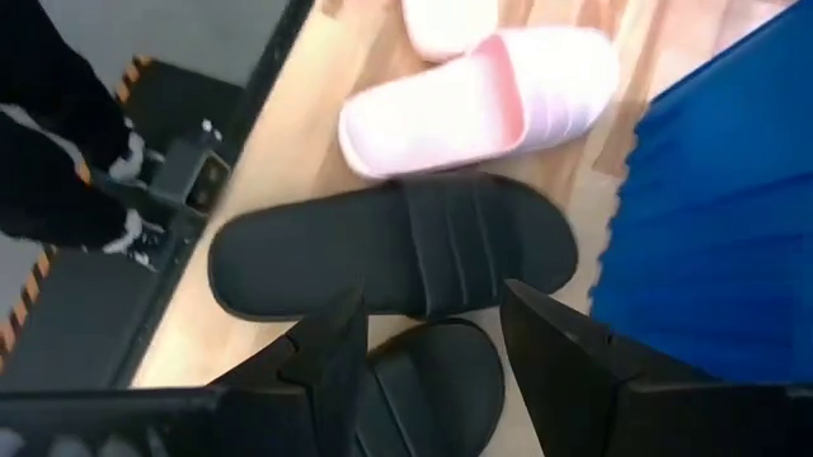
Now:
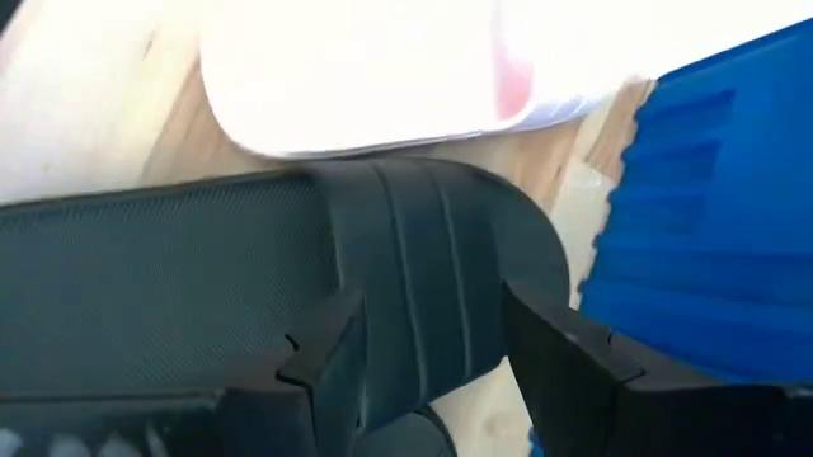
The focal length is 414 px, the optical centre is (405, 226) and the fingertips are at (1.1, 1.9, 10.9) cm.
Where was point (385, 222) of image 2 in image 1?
[440, 218]
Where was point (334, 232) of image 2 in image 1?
[412, 225]
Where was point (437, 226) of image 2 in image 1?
[473, 219]
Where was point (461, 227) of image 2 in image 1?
[489, 219]
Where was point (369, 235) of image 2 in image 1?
[431, 226]
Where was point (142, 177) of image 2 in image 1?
[311, 192]
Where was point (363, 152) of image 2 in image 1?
[430, 172]
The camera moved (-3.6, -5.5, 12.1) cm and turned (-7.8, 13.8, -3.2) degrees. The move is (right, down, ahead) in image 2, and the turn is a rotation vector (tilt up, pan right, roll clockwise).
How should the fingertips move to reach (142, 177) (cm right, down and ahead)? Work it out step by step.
Same point in image 1: (311, 192)
Lens distortion: small
Corrected for the turn = (311, 192) rotated by (7.8, -13.8, 3.2) degrees = (198, 119)
Disparity in y = 119 − 177 = -58 px
Pixels from centre = 119 − 226 = -107 px
Depth = (focal length × move down − pixels from centre × move ahead) / disparity = (414 × (-5.5) − (-107) × 12.1) / (-58) = (-2277 − (-1294.7)) / (-58) = -982.3 / (-58) = 16.9 cm
Right of the camera ≈ -10.9 cm
Down from the camera ≈ -2.1 cm
Offset = (right, down, depth) − fingertips = (-10.9, -2.1, 16.9) − (1.1, 1.9, 10.9) = (-12.0, -4.0, 6.0) cm
Is that point where the fingertips would close? no
